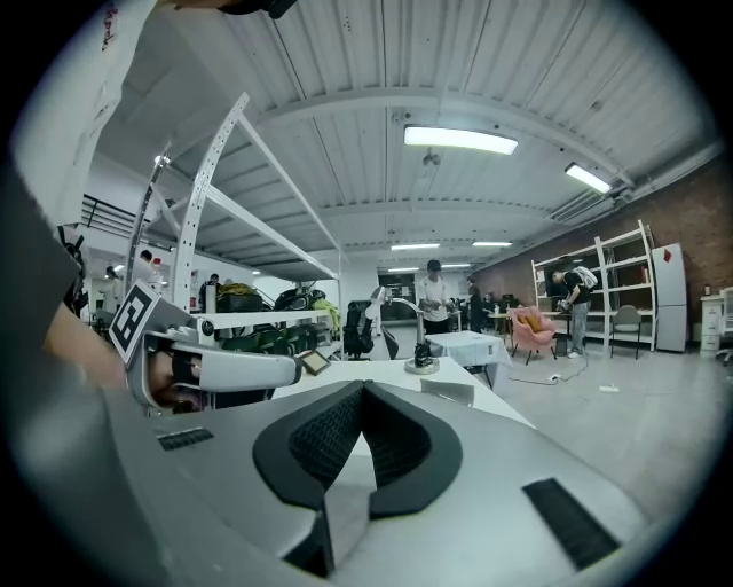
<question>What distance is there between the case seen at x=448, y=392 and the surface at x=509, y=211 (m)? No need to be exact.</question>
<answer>Around 3.96 m.</answer>
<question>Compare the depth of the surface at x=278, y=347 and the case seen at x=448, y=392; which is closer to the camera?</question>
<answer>The case seen at x=448, y=392.</answer>
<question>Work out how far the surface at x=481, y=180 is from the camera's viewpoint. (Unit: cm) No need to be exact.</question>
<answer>Around 216 cm.</answer>
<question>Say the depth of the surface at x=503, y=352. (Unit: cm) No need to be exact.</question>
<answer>Around 138 cm.</answer>
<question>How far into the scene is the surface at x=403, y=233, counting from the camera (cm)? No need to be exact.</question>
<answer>Around 424 cm.</answer>
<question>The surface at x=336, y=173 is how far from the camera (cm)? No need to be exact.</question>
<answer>Around 215 cm.</answer>
